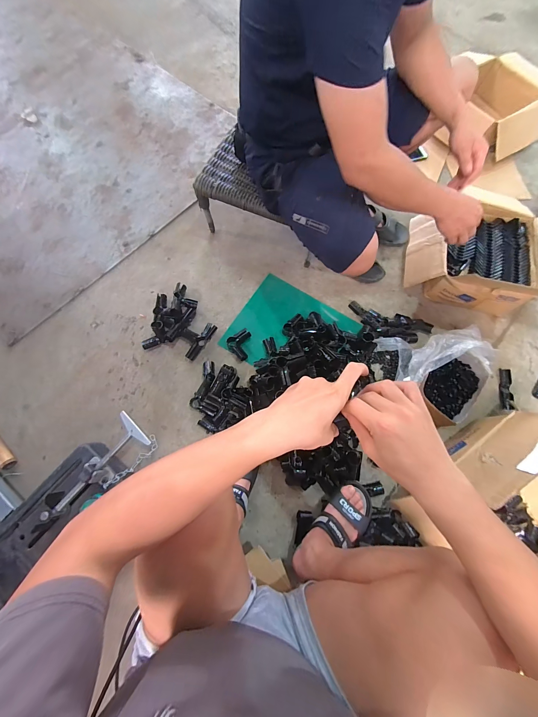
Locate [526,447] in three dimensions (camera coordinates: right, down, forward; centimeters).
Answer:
(56.7, 19.6, 59.3)

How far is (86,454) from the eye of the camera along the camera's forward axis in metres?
0.675

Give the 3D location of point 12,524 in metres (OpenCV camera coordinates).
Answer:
(-0.597, 0.387, 0.627)

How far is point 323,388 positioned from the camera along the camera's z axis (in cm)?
33.1

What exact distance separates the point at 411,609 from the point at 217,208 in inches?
43.90

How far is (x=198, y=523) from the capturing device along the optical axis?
12.75 inches

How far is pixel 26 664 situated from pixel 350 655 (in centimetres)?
38.4

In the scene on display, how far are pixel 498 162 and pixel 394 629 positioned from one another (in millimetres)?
1529

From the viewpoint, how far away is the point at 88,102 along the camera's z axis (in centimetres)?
113.6

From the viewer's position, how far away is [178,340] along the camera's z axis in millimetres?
852

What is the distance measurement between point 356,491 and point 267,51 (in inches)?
38.40

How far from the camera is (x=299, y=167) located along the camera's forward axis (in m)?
0.634

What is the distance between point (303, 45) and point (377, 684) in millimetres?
936

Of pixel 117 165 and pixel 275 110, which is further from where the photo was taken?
pixel 117 165

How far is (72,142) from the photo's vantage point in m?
1.096

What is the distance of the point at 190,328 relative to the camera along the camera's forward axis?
850 mm

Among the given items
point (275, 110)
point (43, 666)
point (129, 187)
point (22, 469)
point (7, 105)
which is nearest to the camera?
point (43, 666)

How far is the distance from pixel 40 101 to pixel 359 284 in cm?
156.3

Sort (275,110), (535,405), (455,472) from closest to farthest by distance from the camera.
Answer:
(455,472) → (275,110) → (535,405)

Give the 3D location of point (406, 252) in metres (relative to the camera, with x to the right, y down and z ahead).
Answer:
(0.491, -0.378, 0.960)

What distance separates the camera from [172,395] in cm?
80.8

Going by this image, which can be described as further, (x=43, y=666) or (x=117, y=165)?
(x=117, y=165)
